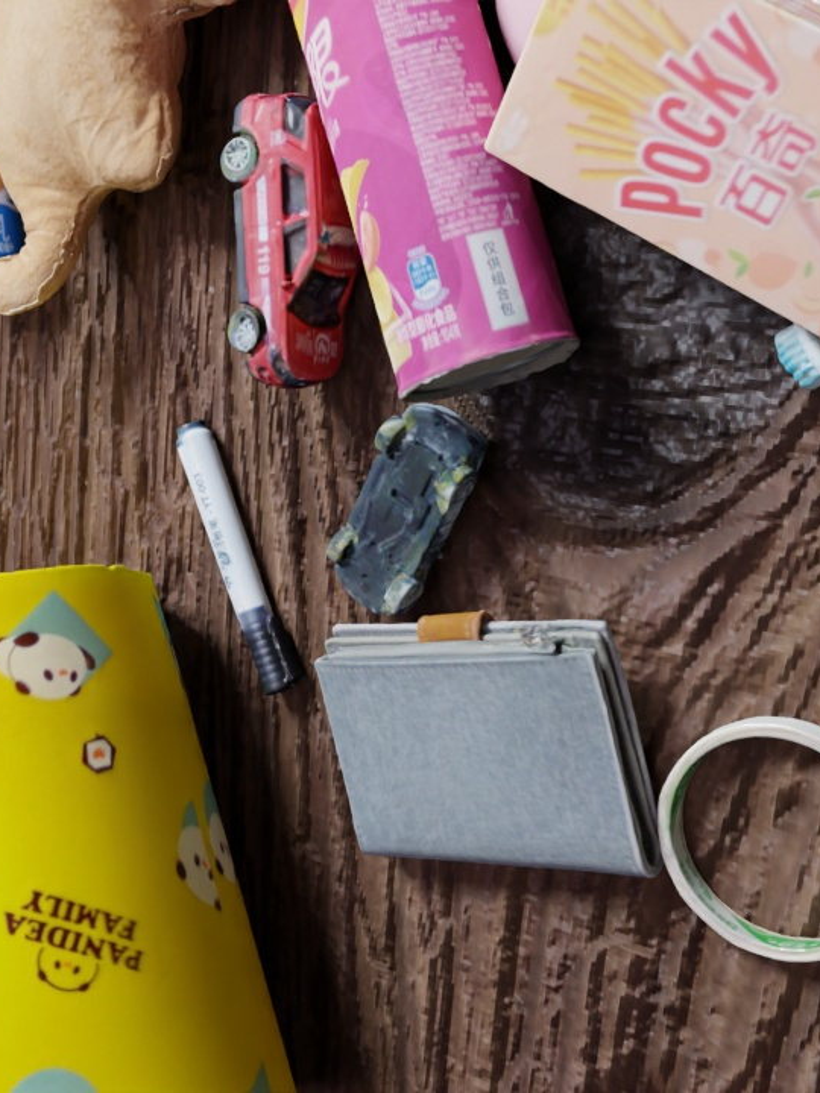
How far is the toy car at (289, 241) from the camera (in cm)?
57.2
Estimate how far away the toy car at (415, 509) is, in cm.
56.4
